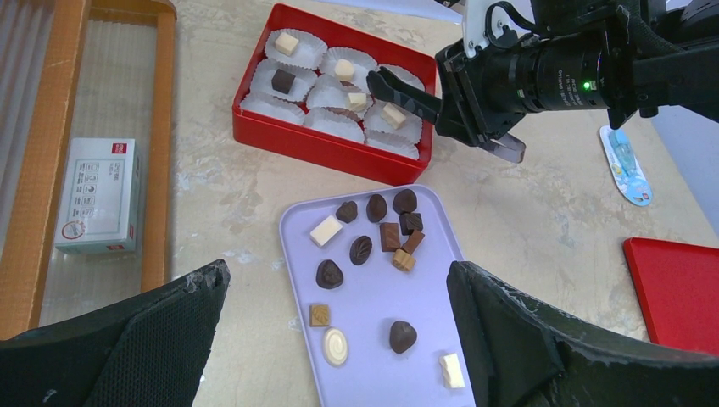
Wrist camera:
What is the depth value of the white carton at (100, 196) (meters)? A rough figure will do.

0.34

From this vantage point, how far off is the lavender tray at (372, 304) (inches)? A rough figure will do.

16

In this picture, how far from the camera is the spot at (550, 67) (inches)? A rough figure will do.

11

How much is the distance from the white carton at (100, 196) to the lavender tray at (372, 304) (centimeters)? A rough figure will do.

29

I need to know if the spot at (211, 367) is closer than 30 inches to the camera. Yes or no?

yes

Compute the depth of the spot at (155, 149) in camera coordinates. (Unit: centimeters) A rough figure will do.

40

